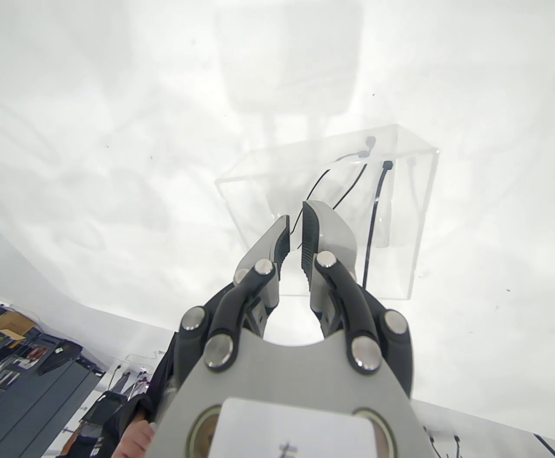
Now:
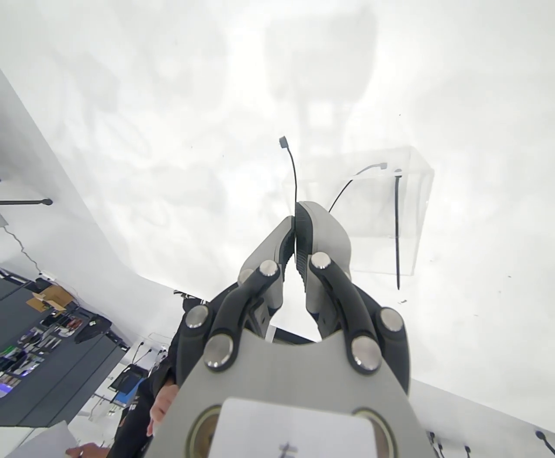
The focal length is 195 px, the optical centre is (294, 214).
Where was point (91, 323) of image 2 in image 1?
[57, 350]
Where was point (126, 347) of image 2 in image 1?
[101, 372]
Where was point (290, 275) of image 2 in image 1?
hidden
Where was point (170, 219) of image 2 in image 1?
[103, 240]
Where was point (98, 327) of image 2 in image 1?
[66, 354]
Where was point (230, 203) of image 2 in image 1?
[175, 218]
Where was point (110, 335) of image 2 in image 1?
[82, 361]
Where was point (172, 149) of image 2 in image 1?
[84, 151]
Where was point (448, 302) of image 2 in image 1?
[441, 319]
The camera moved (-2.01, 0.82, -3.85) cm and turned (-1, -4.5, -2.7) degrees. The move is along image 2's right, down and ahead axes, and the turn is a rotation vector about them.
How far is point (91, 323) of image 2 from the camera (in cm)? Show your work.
In image 1: (57, 350)
Lens distortion: small
Without the rotation = (57, 350) rotated by (1, 4.5, 2.7) degrees = (89, 324)
Disparity in x = 89 - 91 = -2 px, too small to triangulate
Estimated depth ~ 344.6 cm
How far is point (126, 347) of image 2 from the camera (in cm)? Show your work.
In image 1: (101, 372)
Lens distortion: small
Without the rotation = (101, 372) rotated by (1, 4.5, 2.7) degrees = (125, 348)
Disparity in x = 125 - 126 = -1 px, too small to triangulate
Estimated depth ~ 398.9 cm
